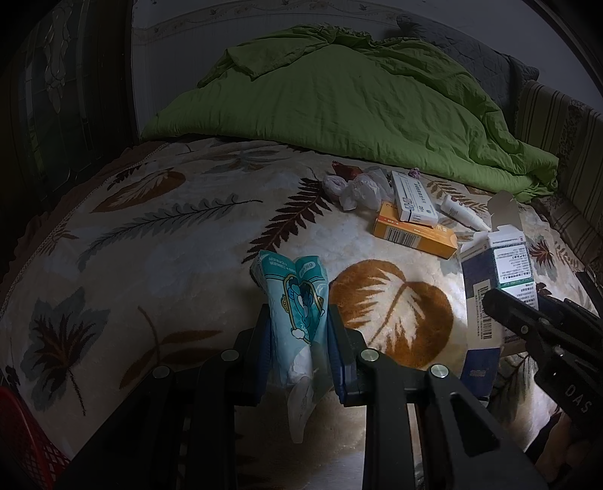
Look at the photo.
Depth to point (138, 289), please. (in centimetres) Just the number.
16.7
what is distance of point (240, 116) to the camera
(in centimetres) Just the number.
46.0
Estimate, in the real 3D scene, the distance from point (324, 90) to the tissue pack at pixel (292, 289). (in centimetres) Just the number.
53.6
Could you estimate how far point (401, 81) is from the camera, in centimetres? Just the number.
51.4
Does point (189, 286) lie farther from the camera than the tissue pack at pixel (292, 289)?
yes
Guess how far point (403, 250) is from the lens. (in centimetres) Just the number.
24.7
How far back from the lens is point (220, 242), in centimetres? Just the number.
22.1
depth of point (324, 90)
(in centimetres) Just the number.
46.1
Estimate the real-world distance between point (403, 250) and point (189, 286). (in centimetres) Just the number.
22.2
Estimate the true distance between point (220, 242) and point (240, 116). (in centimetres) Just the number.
38.9
